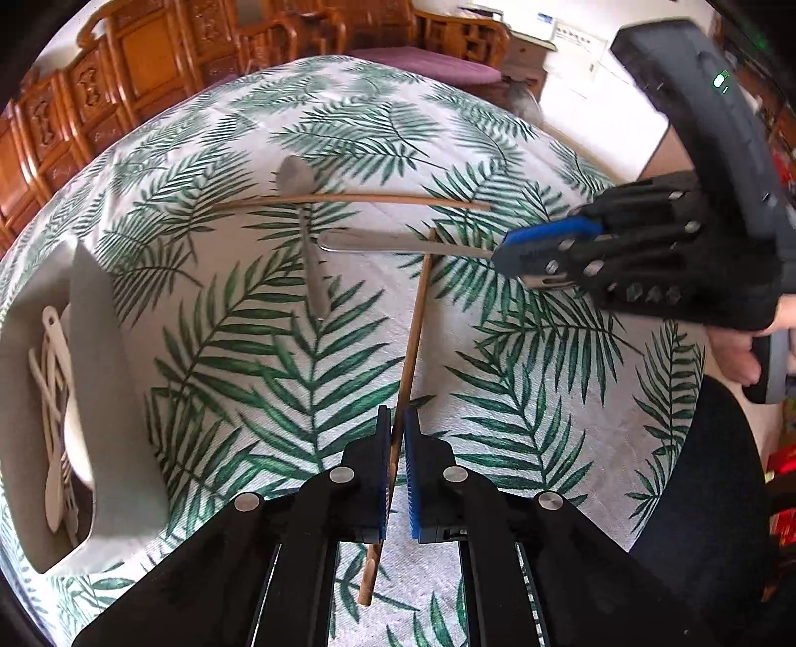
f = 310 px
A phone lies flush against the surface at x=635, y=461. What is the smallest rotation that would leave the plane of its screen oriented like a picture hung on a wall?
90 deg
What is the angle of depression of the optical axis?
61 deg
